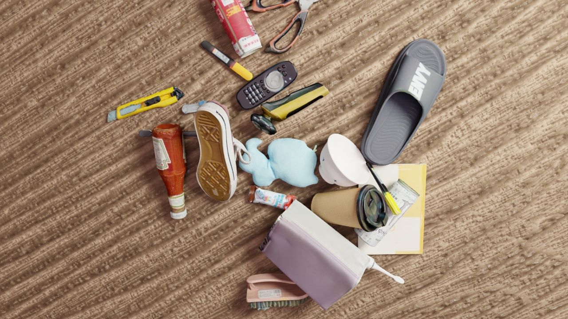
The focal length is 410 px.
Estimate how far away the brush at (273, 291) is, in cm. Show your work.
Opposite edges: (247, 302), (307, 294)
Real size parallel to the image plane ≈ 13.5 cm
Apparent size = sqrt((307 - 247)^2 + (302 - 294)^2) = 61 px
Depth = focal length * real size / apparent size = 410 * 13.5 / 61 = 90.7 cm
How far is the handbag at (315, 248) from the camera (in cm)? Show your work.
Opposite edges: (276, 220), (352, 289)
Real size parallel to the image plane ≈ 21.2 cm
Apparent size = sqrt((352 - 276)^2 + (289 - 220)^2) = 103 px
Depth = focal length * real size / apparent size = 410 * 21.2 / 103 = 84.4 cm
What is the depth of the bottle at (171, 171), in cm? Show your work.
Opposite edges: (166, 123), (177, 219)
Real size parallel to the image plane ≈ 20.3 cm
Apparent size = sqrt((177 - 166)^2 + (219 - 123)^2) = 97 px
Depth = focal length * real size / apparent size = 410 * 20.3 / 97 = 85.8 cm
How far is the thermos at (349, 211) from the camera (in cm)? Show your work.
Opposite edges: (311, 210), (384, 198)
Real size parallel to the image plane ≈ 15.0 cm
Apparent size = sqrt((384 - 311)^2 + (210 - 198)^2) = 74 px
Depth = focal length * real size / apparent size = 410 * 15.0 / 74 = 83.1 cm
